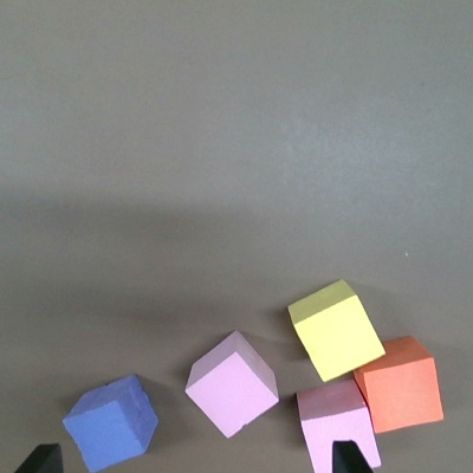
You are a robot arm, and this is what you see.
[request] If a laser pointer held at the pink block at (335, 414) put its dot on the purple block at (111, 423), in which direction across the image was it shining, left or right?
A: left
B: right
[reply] A
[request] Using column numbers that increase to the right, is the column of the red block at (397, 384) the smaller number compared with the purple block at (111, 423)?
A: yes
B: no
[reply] B
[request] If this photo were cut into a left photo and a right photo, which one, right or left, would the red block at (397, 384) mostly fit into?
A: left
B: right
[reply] B
